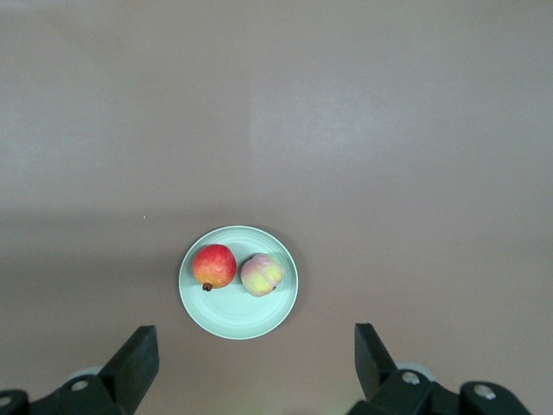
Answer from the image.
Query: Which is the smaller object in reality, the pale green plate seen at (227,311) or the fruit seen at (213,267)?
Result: fruit
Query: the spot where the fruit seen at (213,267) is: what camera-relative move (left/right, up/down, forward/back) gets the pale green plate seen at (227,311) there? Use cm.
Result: 1.2 to the left, 10.0 up and 7.7 back
